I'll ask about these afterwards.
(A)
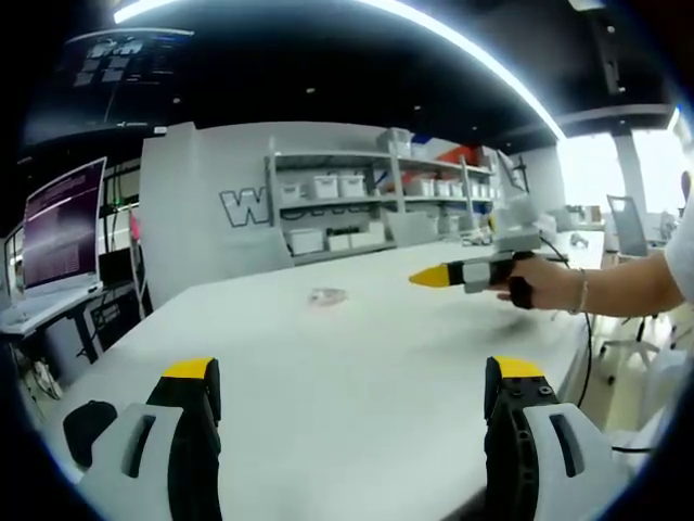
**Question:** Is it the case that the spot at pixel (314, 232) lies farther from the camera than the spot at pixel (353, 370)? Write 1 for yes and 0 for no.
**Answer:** 1

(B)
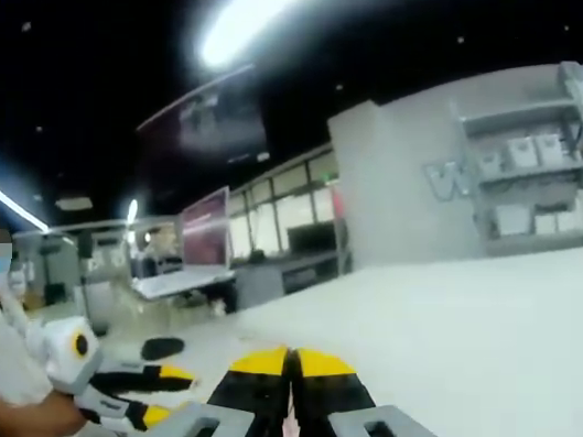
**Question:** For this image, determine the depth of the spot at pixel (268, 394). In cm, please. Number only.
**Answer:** 6.0

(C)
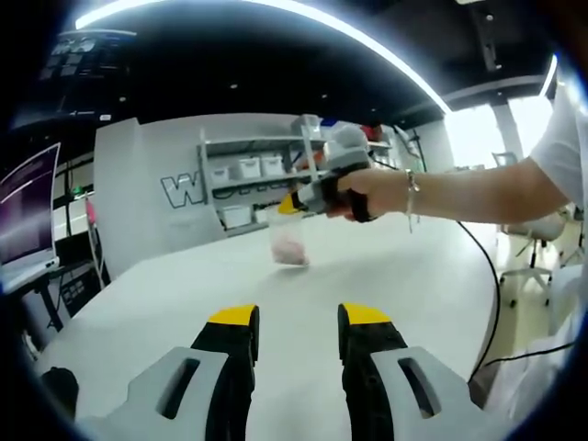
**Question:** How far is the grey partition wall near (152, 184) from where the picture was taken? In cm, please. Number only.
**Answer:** 211.6

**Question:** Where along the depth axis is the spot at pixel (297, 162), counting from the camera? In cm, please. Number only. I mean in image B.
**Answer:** 427.2

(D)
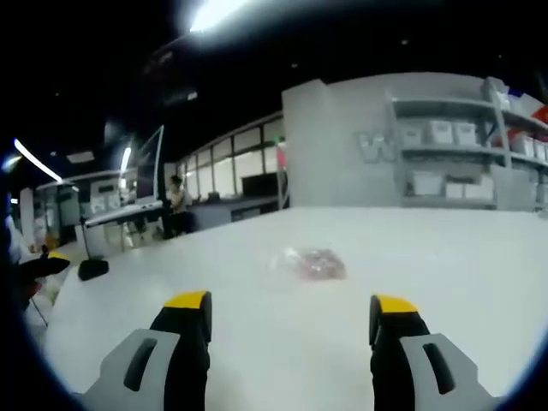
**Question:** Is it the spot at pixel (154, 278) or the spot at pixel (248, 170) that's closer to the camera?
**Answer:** spot at pixel (154, 278)

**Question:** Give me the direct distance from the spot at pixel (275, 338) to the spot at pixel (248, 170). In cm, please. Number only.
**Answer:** 409.8

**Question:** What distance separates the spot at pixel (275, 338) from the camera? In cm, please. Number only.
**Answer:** 14.3

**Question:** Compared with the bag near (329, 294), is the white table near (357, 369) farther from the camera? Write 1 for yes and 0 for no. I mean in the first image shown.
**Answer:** 0

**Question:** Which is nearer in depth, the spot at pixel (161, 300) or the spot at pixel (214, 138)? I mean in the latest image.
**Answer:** spot at pixel (161, 300)

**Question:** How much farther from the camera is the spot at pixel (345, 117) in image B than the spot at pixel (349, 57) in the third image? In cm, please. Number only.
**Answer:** 91.0

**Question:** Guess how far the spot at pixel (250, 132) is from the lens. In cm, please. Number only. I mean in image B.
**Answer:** 62.1

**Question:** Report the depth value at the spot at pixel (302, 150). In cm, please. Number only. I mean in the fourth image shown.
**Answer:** 267.7

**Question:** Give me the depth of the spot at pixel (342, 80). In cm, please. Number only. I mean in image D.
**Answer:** 222.2

